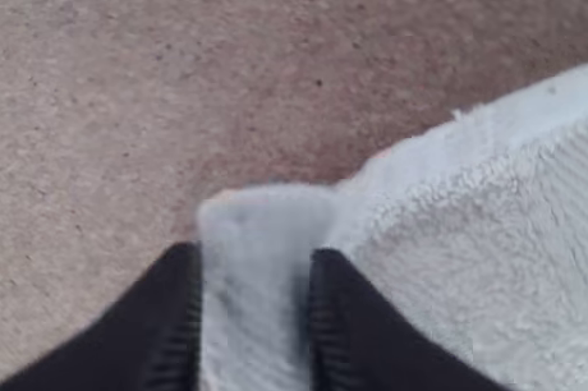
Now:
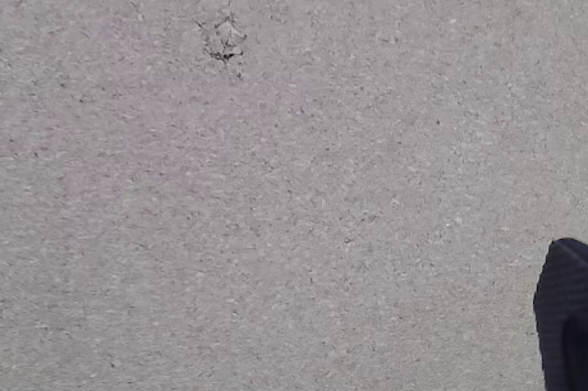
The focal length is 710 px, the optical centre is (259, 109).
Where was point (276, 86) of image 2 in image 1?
[25, 66]
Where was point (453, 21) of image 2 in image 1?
out of view
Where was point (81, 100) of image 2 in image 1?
out of view
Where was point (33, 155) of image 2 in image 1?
out of view
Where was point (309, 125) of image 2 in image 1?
[87, 119]
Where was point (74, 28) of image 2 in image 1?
out of view
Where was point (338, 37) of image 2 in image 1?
out of view
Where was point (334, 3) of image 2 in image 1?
out of view
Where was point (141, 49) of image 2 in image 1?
out of view
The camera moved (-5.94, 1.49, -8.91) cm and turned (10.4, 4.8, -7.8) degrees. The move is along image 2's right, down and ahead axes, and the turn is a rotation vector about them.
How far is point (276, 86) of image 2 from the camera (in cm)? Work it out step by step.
Match in image 1: (25, 66)
Lens distortion: too large to triangulate
Depth ~ 21.1 cm
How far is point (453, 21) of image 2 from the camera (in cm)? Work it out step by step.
Match in image 1: out of view, so can't triangulate
Depth ~ 22.2 cm
